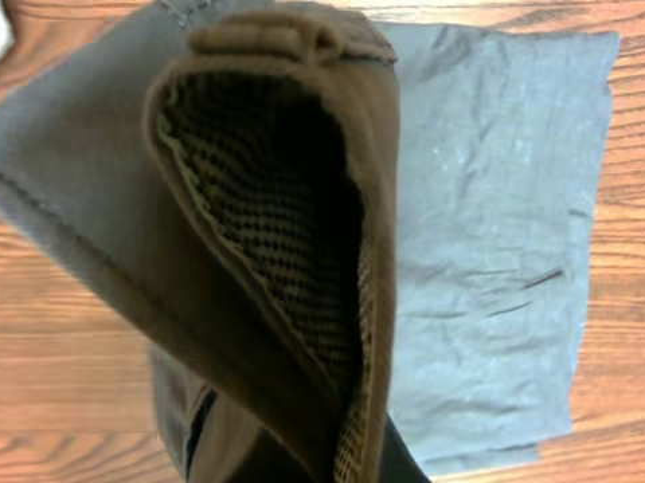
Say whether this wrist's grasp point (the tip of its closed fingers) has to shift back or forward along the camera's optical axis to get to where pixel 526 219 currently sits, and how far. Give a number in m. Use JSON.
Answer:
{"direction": "forward", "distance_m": 0.198}

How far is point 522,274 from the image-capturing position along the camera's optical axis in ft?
0.987

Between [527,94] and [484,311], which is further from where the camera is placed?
[484,311]

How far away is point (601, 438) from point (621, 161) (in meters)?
0.212

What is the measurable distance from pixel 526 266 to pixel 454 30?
163 millimetres

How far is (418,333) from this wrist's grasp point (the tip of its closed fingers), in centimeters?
22.7

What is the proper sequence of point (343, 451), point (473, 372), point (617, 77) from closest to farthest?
point (343, 451)
point (617, 77)
point (473, 372)

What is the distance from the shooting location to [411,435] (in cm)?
32.7

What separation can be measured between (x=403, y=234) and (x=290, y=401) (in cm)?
22.9

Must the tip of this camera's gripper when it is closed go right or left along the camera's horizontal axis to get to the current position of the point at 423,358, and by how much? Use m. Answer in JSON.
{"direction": "right", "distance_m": 0.073}

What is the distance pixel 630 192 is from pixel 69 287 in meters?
0.391

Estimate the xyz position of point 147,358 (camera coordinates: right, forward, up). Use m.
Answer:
(-0.126, 0.315, -0.085)

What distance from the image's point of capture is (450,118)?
0.279 metres

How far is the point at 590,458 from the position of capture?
335 millimetres

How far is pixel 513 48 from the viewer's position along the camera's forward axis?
0.883ft

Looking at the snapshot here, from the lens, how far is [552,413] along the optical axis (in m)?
0.317

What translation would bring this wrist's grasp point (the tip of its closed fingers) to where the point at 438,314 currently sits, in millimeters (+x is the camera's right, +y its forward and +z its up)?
(81, 212, -18)

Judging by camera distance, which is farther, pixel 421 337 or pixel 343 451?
pixel 421 337

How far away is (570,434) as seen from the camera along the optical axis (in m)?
0.332

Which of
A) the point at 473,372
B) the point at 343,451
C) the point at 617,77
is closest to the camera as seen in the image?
the point at 343,451

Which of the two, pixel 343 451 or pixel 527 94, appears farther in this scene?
pixel 527 94

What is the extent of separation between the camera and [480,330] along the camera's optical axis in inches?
12.20

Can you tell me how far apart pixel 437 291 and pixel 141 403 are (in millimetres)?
231

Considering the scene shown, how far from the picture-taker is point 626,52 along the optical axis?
0.271 metres

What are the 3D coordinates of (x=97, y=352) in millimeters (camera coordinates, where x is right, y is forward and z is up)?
(-161, 314, -80)

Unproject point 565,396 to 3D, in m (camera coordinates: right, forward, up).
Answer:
(0.181, 0.318, -0.116)

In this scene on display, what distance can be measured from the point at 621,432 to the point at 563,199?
195mm
